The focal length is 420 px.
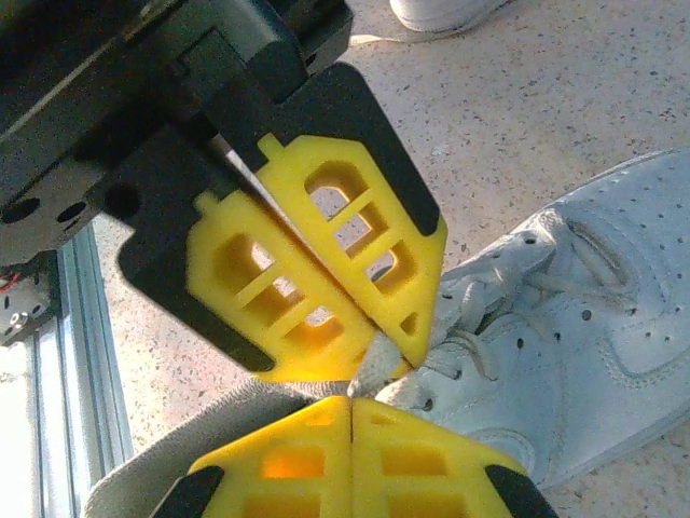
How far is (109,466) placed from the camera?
0.287 metres

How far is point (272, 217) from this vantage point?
0.274ft

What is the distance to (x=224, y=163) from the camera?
0.082 m

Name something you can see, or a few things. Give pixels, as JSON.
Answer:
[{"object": "lace", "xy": [372, 362]}]

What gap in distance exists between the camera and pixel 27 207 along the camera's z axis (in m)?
0.075

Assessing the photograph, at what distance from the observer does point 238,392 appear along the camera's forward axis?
15.6 cm

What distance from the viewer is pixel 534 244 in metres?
0.152

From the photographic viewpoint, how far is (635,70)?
23.9 centimetres

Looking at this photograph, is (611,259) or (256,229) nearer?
(256,229)

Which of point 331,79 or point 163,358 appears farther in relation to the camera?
point 163,358

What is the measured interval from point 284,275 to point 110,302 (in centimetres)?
32.4

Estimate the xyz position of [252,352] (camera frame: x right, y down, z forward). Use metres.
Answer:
(-0.020, 0.019, 0.090)

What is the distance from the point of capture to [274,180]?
0.258ft

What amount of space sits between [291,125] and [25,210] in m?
0.051

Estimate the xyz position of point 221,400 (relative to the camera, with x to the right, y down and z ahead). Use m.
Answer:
(-0.047, 0.052, 0.159)

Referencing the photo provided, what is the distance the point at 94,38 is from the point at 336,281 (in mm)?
60

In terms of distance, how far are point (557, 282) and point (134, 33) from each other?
0.138 m
